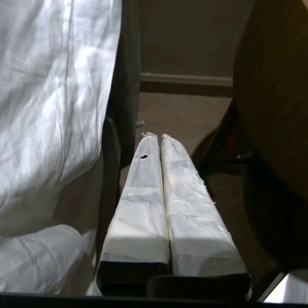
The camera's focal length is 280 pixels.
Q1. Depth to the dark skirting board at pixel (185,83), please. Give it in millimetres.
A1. The depth is 840 mm.

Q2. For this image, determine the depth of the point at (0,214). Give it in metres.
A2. I'd say 0.143 m.

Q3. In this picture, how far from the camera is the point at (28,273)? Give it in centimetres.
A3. I'd say 16.2 cm.

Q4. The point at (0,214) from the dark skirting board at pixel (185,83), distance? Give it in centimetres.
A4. Around 75.9 cm, point to point.

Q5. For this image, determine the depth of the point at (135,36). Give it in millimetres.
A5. About 473 mm.

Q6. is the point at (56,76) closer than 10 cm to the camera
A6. Nope

